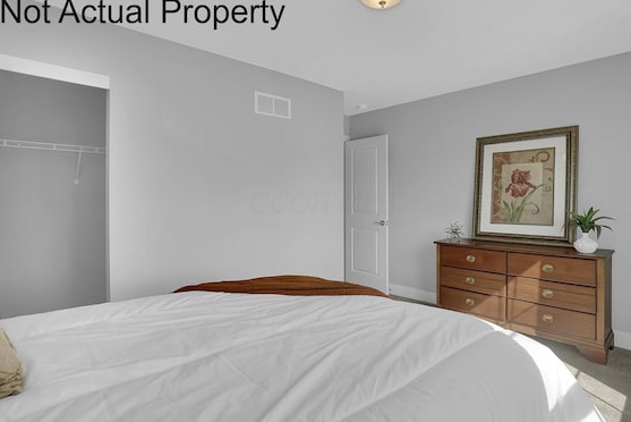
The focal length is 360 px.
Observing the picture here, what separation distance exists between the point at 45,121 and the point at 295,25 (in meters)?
2.23

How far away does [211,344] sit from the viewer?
129 centimetres

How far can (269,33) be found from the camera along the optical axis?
267cm

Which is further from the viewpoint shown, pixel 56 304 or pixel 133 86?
pixel 56 304

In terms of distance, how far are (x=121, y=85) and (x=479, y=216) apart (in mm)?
3563

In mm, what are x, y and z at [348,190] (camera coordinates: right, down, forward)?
(462, -294, 4967)

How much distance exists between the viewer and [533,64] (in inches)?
128

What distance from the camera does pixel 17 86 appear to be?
289 centimetres

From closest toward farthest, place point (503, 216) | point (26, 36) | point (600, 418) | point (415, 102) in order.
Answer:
point (600, 418) < point (26, 36) < point (503, 216) < point (415, 102)

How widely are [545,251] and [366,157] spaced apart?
2.39 meters

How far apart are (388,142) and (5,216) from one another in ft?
12.8

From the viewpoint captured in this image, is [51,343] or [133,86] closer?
[51,343]

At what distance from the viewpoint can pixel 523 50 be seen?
294cm

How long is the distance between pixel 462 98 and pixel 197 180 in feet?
9.95

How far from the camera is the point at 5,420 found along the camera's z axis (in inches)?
34.3

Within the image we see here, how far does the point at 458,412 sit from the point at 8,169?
138 inches

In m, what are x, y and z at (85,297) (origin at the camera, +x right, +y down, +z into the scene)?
(-2.04, 0.77, 3.24)

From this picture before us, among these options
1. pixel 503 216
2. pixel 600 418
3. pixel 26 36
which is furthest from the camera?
pixel 503 216

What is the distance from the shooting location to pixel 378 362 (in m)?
1.12

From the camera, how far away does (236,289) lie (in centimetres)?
204

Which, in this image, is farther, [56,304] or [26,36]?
[56,304]

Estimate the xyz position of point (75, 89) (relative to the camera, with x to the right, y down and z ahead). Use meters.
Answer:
(-2.09, -1.06, 3.12)

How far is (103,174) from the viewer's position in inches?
129
